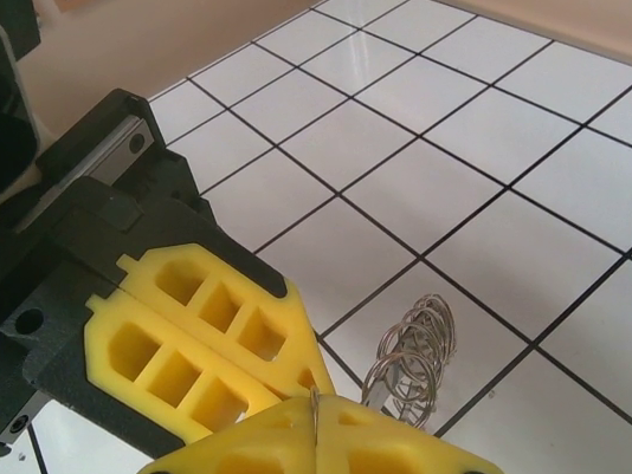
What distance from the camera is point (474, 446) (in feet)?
0.880

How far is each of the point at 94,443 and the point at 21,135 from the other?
0.924 ft

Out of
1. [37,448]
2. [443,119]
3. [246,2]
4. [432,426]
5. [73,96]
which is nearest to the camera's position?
[432,426]

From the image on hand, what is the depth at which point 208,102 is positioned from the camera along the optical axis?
55.1 cm

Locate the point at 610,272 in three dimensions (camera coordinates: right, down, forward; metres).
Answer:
(0.202, 0.025, 0.322)

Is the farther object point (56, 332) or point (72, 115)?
point (72, 115)

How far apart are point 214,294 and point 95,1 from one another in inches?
23.17

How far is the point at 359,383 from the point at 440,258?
0.378ft

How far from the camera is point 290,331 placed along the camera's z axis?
11.4 centimetres

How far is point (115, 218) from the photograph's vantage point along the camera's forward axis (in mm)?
112

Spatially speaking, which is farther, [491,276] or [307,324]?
[491,276]

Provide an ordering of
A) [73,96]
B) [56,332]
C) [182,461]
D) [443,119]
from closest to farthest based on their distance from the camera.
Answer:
[182,461] < [56,332] < [443,119] < [73,96]

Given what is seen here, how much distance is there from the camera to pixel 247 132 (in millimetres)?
498

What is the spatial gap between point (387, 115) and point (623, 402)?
0.317 meters

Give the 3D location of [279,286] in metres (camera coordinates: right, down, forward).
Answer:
(-0.009, 0.013, 0.118)

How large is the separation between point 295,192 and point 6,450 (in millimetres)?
323

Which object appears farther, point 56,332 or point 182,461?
point 56,332

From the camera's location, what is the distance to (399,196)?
40.2 cm

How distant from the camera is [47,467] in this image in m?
0.304

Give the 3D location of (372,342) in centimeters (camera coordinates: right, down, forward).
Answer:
(3.9, 7.3, 32.2)

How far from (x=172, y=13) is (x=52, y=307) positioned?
0.615 metres

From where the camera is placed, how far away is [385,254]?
36.7 centimetres

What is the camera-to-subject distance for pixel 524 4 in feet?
1.781
